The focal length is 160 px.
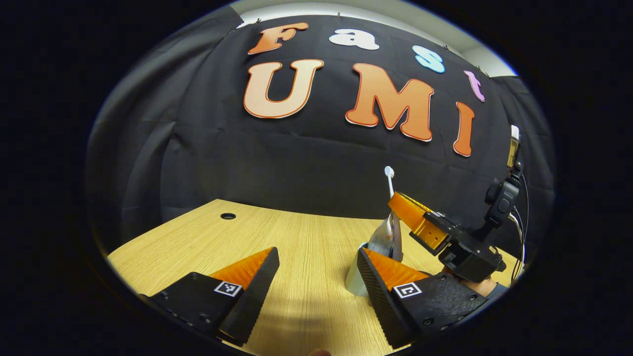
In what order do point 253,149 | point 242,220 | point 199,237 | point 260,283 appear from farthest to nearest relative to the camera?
point 253,149
point 242,220
point 199,237
point 260,283

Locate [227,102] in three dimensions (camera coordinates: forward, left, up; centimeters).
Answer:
(53.6, 39.2, 40.1)

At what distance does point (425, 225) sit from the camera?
0.533 ft

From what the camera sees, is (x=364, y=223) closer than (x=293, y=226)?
No

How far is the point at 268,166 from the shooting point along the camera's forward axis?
0.588m

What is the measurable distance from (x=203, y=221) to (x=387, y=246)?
19.55 inches

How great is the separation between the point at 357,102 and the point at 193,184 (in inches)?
30.02

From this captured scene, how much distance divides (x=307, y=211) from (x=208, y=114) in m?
0.642

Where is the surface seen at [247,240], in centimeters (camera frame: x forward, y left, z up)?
(35.7, 17.8, -17.3)

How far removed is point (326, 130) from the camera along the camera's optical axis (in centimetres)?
54.8

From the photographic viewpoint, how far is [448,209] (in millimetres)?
592

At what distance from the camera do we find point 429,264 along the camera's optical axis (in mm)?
297

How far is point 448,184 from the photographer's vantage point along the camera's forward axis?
56.3 centimetres

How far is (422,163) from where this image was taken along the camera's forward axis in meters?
0.553

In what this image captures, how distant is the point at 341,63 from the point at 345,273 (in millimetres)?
811

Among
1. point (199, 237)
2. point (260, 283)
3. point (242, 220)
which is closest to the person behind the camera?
point (260, 283)

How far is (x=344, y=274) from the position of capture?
280mm

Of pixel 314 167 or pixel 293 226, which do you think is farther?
pixel 314 167

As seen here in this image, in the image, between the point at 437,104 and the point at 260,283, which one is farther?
the point at 437,104

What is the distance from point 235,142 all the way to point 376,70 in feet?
2.239

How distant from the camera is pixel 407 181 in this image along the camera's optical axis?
1.883 ft

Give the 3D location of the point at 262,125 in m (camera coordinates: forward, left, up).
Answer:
(0.556, 0.210, 0.247)

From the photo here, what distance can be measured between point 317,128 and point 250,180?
34.7 cm
